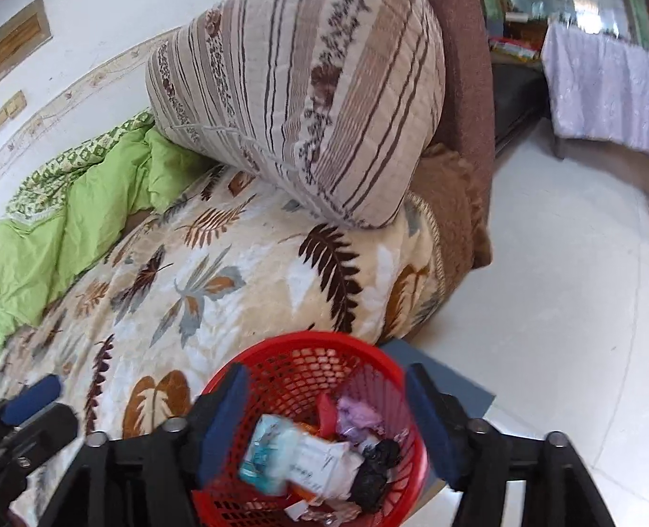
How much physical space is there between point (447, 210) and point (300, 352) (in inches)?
11.90

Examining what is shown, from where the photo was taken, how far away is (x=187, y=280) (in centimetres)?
41.0

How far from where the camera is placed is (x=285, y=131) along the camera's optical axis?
0.290 meters

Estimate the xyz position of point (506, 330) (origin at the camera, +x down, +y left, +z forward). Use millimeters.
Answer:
(164, -472, 634)

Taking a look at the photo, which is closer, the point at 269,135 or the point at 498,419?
the point at 269,135

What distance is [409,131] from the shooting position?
26.7 cm

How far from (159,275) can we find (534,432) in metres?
0.830

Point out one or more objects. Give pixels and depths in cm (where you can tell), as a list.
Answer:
- striped bolster [303,90]: 24.8 cm
- white carton [322,465]: 21.4 cm
- bed [236,285]: 35.9 cm
- green quilt [61,228]
- purple crumpled wad [360,420]: 27.8 cm
- teal tissue pack [267,455]: 22.8 cm

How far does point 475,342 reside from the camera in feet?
2.100

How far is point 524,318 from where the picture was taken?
2.088ft

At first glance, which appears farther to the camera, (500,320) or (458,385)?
(500,320)

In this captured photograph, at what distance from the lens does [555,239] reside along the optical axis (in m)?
0.778

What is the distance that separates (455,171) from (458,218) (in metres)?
0.077

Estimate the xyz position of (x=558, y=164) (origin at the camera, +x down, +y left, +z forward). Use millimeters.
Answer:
(-546, -1192, 1075)

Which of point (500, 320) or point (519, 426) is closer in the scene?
point (519, 426)

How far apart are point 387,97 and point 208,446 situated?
27.6 centimetres

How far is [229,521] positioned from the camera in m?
0.162

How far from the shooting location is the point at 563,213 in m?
0.848
